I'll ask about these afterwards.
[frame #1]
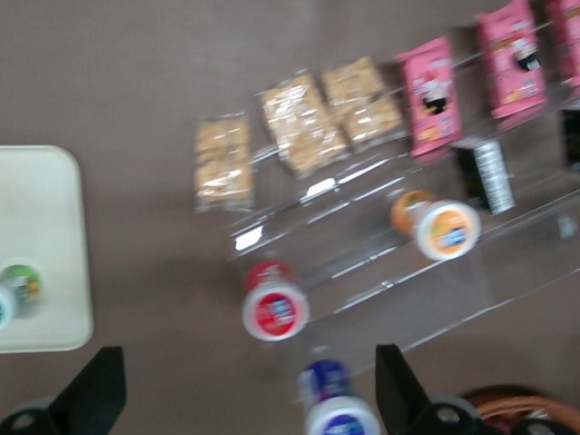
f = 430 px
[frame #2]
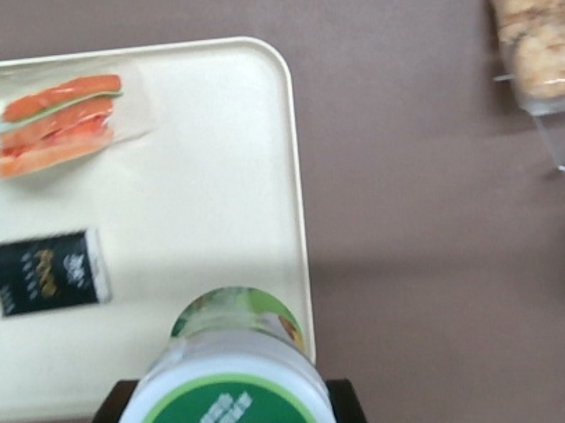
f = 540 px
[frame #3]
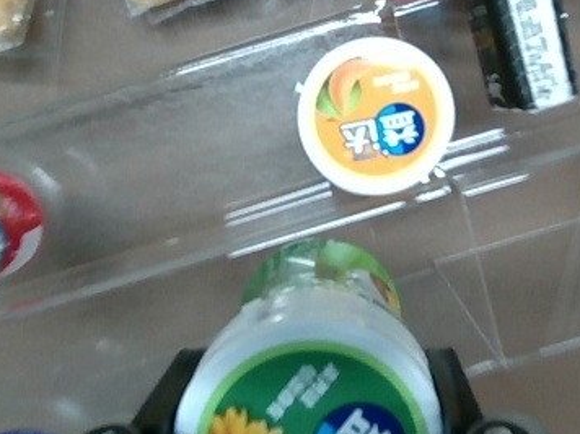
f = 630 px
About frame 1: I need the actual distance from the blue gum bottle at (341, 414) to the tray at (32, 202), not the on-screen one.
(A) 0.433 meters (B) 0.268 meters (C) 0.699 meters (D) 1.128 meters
(A)
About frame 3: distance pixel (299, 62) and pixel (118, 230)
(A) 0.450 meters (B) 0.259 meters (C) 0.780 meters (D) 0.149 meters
(D)
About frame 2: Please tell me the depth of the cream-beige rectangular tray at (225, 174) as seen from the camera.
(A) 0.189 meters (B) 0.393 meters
(B)
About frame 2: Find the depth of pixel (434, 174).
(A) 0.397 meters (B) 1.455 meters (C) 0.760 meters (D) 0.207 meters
(A)
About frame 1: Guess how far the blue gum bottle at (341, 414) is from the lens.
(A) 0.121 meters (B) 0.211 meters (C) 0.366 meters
(C)
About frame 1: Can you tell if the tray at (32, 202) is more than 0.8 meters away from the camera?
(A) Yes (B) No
(B)
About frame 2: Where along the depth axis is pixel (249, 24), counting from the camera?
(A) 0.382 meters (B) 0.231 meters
(A)
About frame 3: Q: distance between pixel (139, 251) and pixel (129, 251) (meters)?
0.006 meters
